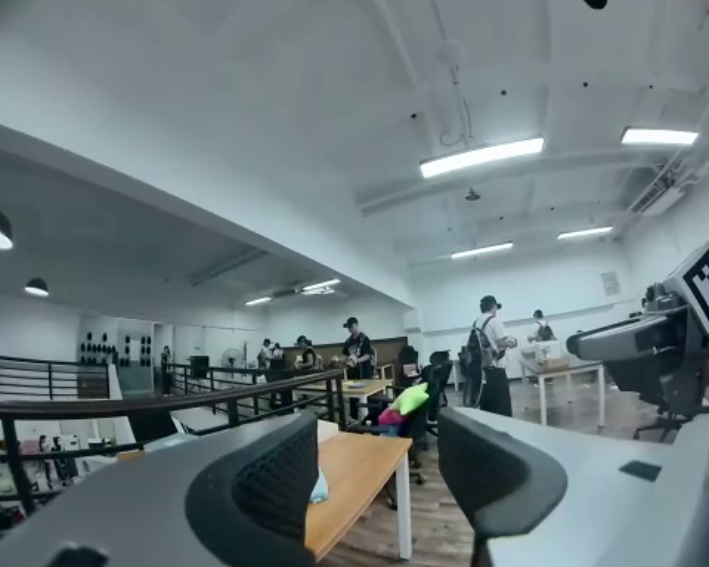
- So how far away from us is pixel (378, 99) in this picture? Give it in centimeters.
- ~200 cm
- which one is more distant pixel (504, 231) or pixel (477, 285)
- Pixel (477, 285)
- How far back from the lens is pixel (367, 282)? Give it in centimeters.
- ~331 cm
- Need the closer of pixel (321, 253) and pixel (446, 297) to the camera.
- Pixel (321, 253)
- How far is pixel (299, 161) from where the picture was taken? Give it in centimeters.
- ~234 cm
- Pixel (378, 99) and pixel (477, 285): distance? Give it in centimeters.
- ~442 cm
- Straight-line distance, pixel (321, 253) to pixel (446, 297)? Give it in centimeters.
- ~386 cm
